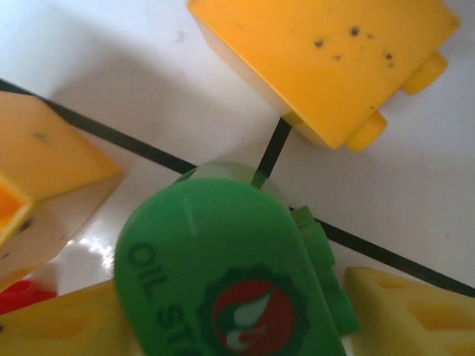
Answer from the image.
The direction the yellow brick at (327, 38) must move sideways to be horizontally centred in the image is left.
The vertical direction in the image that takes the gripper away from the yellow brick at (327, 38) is down.
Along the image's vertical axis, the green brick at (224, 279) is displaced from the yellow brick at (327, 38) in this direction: down.
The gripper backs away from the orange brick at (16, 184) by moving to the right.
